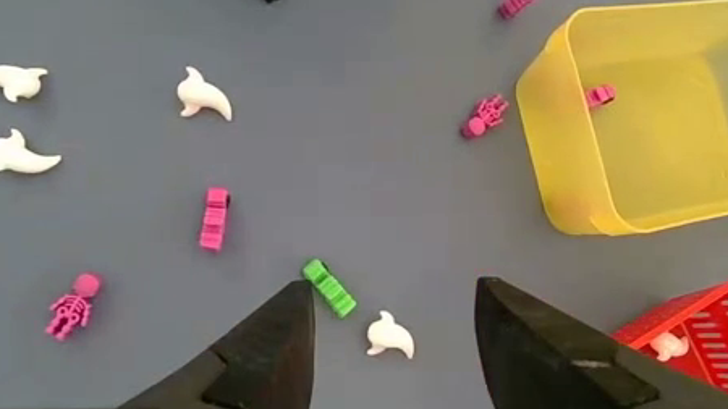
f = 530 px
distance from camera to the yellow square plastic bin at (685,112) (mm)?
383 mm

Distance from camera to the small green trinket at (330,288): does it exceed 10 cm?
yep

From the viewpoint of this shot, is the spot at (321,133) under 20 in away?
yep

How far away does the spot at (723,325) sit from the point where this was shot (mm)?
328 mm

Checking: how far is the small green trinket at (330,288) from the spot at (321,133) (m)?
0.092 m

